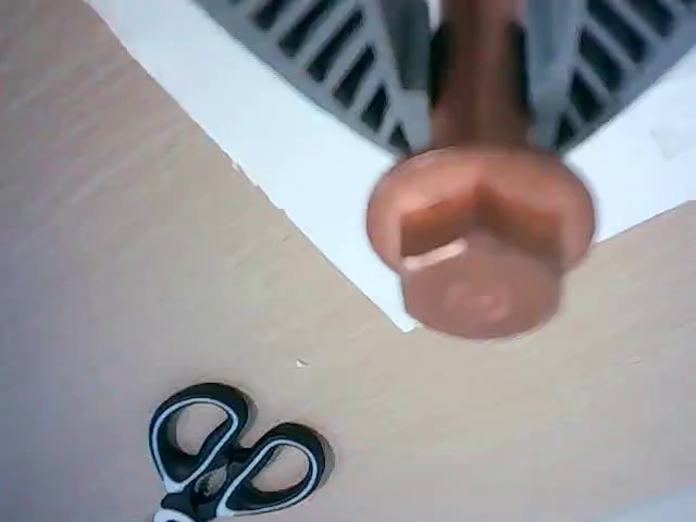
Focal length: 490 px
Q: What's the depth to the point at (222, 347)? Report lengths in centimeters. A rough figure will do.
A: That's 24 cm.
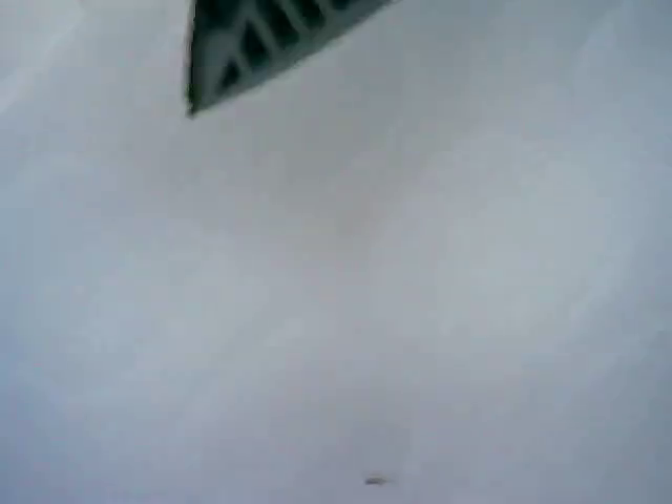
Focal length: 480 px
Q: What's the depth to the point at (202, 363)? Report lengths in centimeters. A rough figure will do.
A: That's 25 cm.
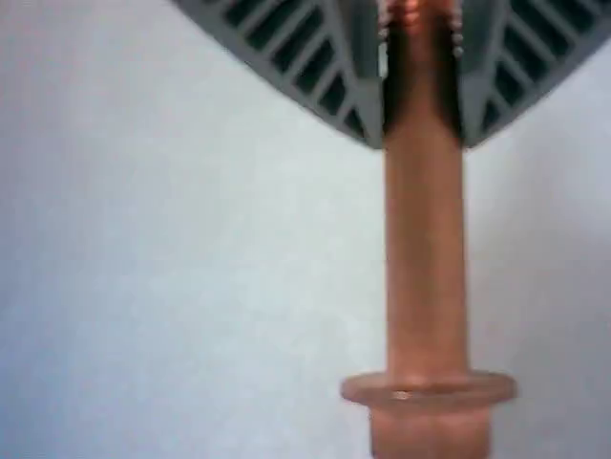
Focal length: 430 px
Q: What's the depth to the point at (609, 153)? Report lengths in centimeters. A rough figure will do.
A: That's 13 cm.
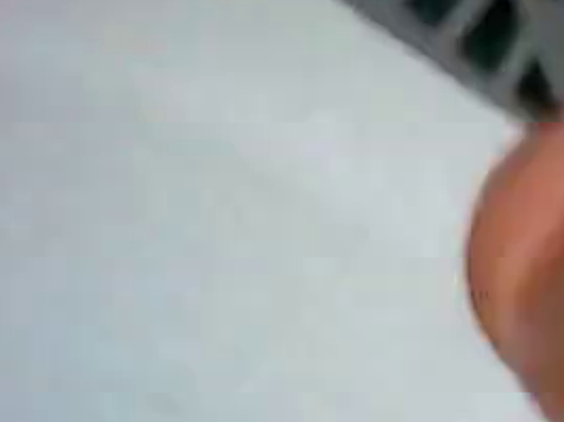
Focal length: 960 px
Q: What's the depth to the point at (262, 1)? Report lengths in centimeters. A rough figure will do.
A: That's 13 cm.
